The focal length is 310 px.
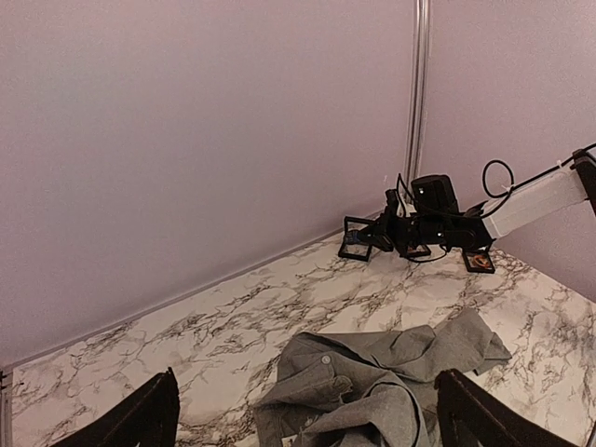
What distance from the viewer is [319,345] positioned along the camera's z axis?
48.9 cm

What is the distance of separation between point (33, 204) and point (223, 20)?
0.444 meters

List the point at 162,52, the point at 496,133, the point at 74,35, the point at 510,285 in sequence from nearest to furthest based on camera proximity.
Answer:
the point at 74,35, the point at 162,52, the point at 510,285, the point at 496,133

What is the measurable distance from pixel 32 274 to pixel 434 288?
2.549ft

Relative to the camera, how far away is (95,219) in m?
0.457

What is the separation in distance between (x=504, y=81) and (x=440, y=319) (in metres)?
0.573

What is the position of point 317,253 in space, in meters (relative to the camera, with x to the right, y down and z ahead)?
(0.029, 0.055, 0.720)

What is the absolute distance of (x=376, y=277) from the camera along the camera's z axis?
639 millimetres

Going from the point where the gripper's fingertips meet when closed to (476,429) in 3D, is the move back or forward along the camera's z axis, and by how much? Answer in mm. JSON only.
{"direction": "back", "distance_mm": 29}

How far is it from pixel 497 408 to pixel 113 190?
21.89 inches

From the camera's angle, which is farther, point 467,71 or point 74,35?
point 467,71

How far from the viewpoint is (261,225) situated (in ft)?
2.231

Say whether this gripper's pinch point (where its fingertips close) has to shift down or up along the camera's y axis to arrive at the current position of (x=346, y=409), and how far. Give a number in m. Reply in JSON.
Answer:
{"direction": "down", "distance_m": 0.111}

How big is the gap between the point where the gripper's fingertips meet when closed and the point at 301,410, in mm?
357

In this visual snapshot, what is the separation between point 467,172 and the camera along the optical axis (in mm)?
775

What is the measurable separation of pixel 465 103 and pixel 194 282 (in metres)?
0.793

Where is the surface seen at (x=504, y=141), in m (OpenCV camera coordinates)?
(0.496, -0.219, 0.650)

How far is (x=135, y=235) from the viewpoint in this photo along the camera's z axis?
51.5cm

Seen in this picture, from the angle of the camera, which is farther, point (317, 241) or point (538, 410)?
point (317, 241)

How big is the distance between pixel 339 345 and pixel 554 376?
15.32 inches

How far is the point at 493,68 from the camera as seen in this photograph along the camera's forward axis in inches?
23.66

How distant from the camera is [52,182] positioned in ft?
1.274

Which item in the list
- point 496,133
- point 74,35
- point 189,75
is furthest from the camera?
point 496,133

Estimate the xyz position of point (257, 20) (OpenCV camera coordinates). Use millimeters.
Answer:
(-85, -378, 480)

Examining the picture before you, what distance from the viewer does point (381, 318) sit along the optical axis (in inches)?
21.37

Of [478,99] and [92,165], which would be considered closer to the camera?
[92,165]

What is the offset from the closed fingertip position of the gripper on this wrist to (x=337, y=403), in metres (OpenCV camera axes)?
(0.042, 0.170, 0.266)
